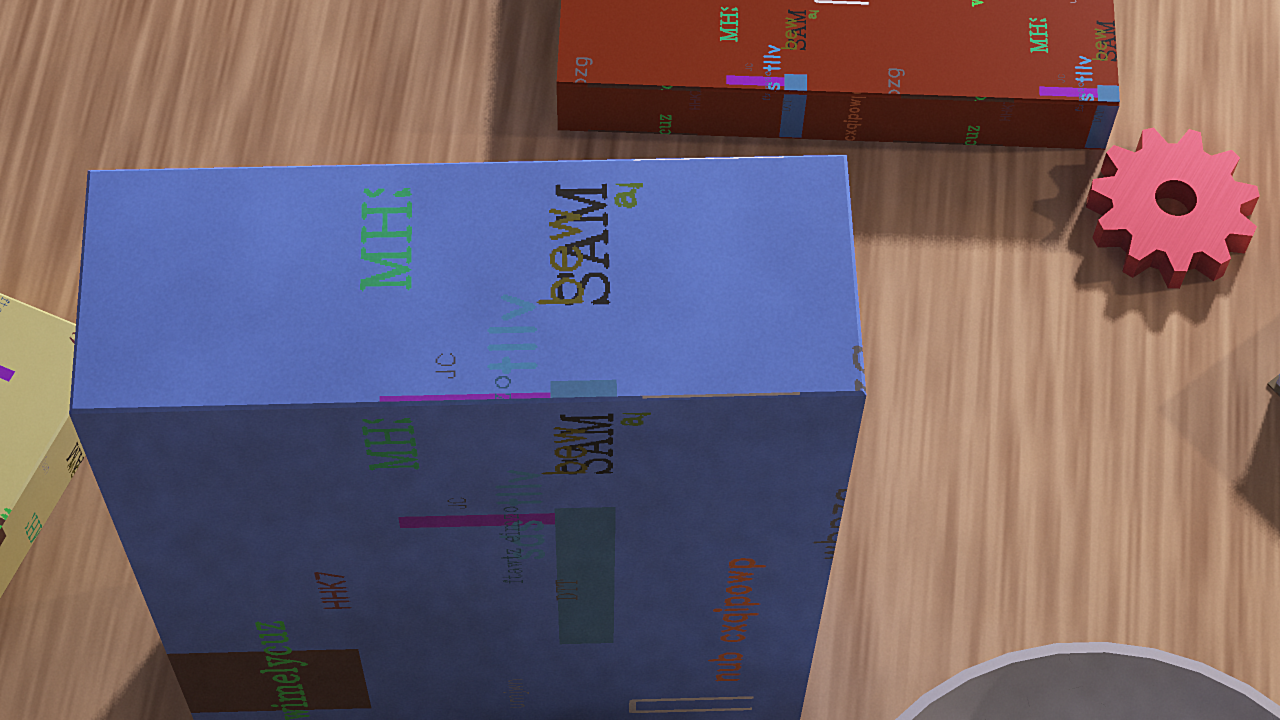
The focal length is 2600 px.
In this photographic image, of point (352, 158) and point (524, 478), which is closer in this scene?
point (524, 478)

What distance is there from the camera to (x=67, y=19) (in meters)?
0.847

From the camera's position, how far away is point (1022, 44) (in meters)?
0.816

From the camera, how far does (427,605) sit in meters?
0.636

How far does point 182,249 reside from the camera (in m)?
0.555

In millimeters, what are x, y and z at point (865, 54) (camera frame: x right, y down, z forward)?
(71, -96, 814)

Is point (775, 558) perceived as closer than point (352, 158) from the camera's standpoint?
Yes

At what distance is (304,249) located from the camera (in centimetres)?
55.5

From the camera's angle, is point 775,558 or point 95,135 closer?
point 775,558

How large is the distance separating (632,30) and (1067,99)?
0.137 m

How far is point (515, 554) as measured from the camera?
61.0 centimetres

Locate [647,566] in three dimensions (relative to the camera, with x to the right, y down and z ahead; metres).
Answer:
(0.002, 0.049, 0.619)

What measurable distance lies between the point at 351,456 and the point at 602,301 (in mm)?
64

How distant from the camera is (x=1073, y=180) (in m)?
0.824

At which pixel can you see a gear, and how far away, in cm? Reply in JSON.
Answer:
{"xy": [1163, 231], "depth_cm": 80.3}

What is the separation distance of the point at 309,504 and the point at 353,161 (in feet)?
0.858

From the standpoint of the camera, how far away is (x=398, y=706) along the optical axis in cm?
69.9

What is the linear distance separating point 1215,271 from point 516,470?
31.6 centimetres
